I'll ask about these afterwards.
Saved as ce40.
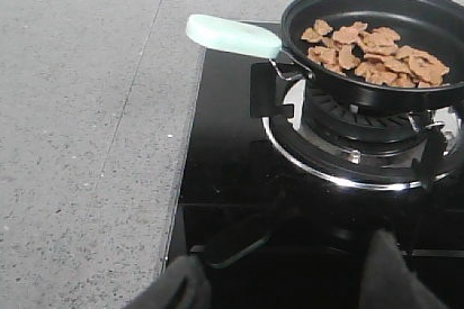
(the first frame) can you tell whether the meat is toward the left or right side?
Right.
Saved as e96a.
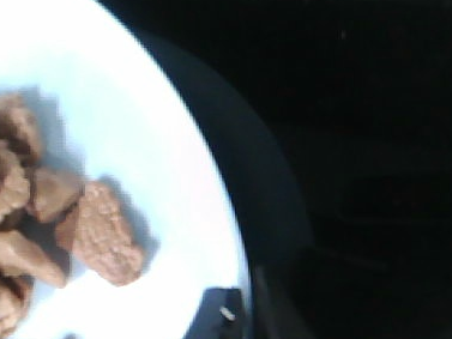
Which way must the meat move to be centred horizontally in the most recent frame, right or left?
Right.
